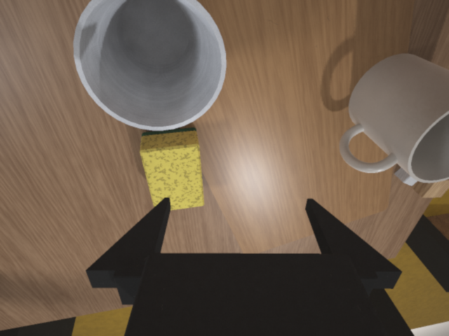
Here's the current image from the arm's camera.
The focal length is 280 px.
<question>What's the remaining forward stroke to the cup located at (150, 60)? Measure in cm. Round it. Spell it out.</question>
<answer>Thirteen centimetres</answer>
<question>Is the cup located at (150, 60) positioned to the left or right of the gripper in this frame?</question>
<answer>Left</answer>
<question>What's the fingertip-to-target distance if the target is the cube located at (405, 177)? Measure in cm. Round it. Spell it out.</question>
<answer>Thirty-four centimetres</answer>
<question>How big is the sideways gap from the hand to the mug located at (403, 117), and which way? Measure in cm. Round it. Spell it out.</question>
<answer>Right by fifteen centimetres</answer>
